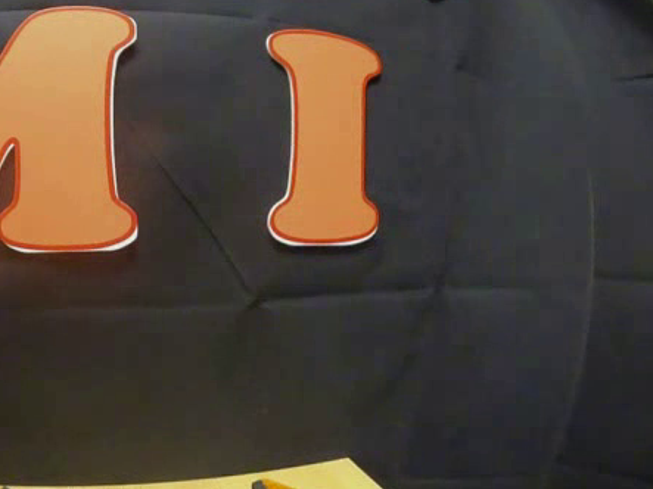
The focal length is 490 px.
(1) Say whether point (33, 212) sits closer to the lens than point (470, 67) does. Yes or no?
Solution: Yes.
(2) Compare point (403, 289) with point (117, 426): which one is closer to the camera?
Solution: Point (117, 426).
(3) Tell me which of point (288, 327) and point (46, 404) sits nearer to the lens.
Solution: Point (46, 404).
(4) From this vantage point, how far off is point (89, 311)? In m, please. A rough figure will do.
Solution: 0.49 meters.
